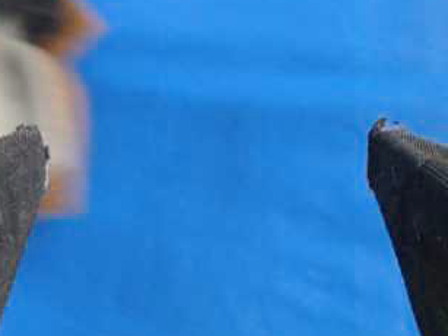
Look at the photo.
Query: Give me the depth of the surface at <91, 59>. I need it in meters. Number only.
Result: 0.365
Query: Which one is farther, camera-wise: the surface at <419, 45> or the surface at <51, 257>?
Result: surface at <419, 45>
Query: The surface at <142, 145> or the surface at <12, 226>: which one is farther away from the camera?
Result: surface at <142, 145>
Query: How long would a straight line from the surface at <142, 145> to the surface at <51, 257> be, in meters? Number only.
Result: 0.056
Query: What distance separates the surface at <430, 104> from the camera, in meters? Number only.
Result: 0.378
